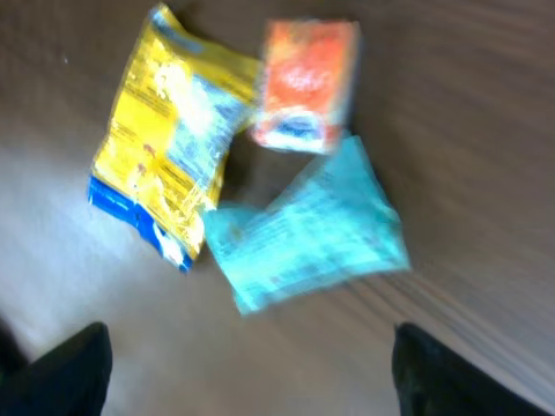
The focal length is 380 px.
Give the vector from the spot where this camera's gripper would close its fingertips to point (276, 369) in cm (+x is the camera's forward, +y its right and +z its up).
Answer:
(18.7, 0.7, -8.6)

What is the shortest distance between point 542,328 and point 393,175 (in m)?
0.114

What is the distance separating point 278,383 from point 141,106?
0.233m

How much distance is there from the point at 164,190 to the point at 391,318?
0.601ft

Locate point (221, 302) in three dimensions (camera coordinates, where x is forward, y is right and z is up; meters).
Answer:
(0.294, -0.045, -0.074)

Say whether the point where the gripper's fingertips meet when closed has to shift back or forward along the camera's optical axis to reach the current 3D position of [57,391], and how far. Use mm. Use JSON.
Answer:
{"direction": "back", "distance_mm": 28}

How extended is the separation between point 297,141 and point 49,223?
0.292 metres

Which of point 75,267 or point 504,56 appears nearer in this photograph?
point 504,56

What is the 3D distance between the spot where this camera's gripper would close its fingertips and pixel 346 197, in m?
0.132

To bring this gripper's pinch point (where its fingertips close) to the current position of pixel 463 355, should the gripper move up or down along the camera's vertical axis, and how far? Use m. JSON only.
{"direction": "down", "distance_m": 0.053}

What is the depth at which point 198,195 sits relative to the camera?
26.9cm

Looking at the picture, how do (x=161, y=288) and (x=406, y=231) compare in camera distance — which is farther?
(x=161, y=288)

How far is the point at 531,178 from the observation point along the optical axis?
20.8 centimetres

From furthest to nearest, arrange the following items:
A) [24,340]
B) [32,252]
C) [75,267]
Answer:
[24,340], [32,252], [75,267]

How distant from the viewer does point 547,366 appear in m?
0.215

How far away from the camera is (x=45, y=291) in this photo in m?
0.384

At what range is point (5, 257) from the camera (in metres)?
0.407

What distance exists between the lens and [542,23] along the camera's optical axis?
19.9 cm

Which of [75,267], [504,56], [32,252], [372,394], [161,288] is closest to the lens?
[504,56]

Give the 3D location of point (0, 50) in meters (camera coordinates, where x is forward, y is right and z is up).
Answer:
(0.367, -0.290, 0.166)

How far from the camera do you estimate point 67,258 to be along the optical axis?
0.362 m

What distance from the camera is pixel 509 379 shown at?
8.76 inches

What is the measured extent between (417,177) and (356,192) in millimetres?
43

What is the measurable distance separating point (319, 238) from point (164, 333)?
189 mm

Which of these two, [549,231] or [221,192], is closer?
[549,231]

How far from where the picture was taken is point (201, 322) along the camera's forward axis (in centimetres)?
30.5

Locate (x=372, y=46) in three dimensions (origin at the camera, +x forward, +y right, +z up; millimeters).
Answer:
(230, 57, 97)
